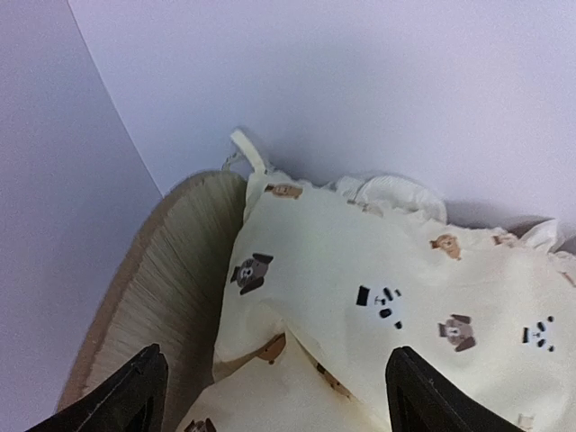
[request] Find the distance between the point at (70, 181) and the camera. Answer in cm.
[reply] 25.6 centimetres or so.
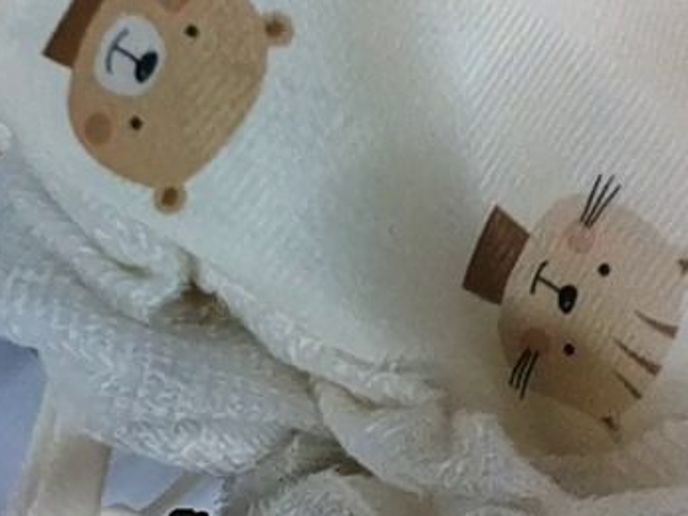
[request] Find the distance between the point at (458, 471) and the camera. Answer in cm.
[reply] 8.0 centimetres or so.
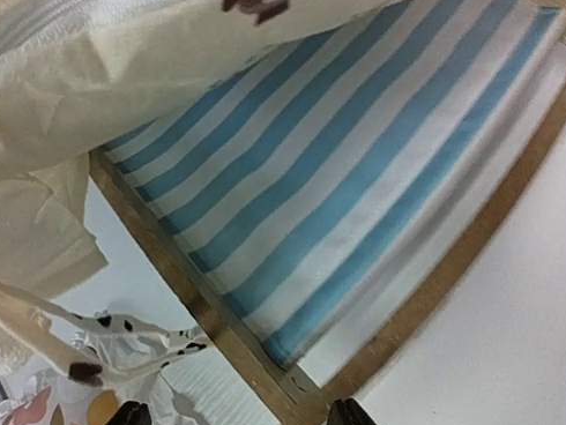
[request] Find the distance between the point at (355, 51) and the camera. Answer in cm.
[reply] 29.4 centimetres or so.
